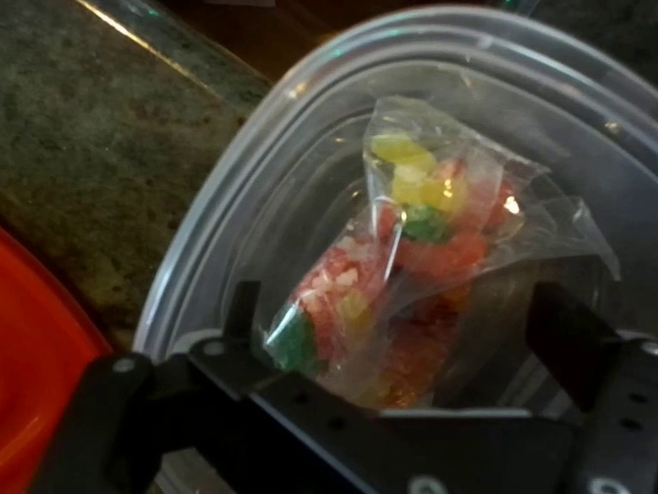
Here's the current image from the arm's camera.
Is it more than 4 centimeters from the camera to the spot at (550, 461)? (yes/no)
yes
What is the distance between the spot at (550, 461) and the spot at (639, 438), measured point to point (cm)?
It's about 1.4 centimeters.
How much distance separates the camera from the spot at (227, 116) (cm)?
20.2 centimeters from the camera.
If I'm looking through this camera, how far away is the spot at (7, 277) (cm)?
The camera is 19.2 centimeters from the spot at (7, 277).
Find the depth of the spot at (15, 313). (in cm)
Maybe 19.8 centimeters.
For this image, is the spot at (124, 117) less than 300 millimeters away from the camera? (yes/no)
yes
